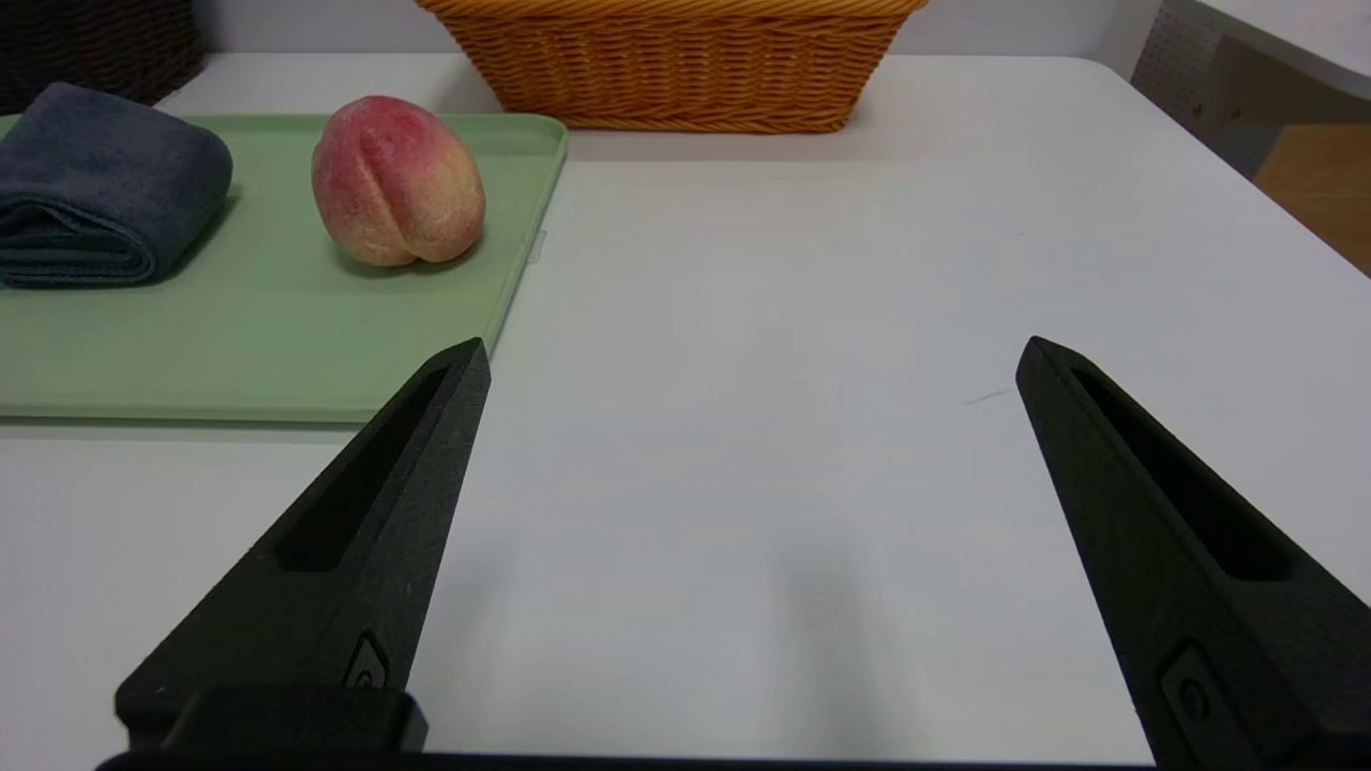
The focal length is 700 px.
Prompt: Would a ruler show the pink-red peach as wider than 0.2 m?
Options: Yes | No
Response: No

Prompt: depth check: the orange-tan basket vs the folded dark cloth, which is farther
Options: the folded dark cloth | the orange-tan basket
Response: the orange-tan basket

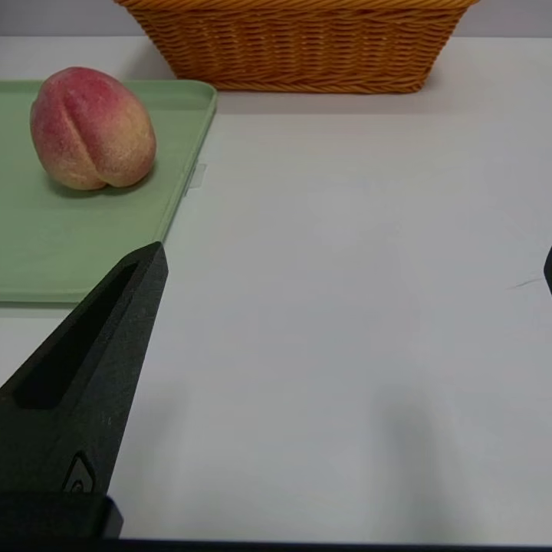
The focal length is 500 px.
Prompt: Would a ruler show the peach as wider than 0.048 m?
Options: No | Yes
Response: Yes

